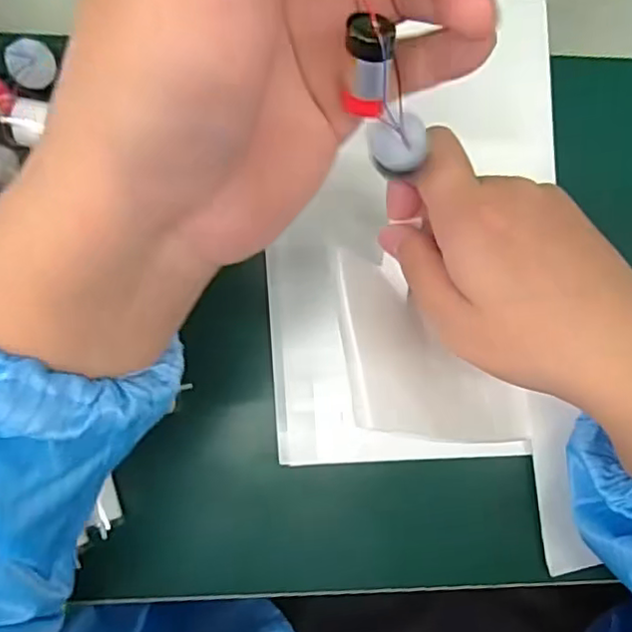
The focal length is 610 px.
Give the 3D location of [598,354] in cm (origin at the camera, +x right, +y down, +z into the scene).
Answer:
(11.0, 1.5, 22.1)

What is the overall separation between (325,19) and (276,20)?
0.039 metres

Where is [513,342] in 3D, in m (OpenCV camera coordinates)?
(0.081, 0.011, 0.238)

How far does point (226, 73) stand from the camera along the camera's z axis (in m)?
0.167

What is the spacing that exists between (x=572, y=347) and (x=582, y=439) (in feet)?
0.259

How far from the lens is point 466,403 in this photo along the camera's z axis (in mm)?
316

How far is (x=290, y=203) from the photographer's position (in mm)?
218

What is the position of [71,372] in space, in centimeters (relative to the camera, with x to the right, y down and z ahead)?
(-7.5, 2.1, 22.0)

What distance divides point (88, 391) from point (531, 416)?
208 mm

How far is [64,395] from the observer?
214 mm

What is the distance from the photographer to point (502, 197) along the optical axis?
251mm

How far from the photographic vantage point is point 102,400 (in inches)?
8.71

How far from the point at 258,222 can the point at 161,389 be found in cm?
7.4

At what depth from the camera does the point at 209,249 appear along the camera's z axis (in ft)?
0.675

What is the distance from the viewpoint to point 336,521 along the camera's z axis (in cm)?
36.1

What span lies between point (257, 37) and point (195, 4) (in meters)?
0.017

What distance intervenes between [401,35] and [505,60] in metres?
0.137

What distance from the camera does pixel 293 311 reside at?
1.144 ft
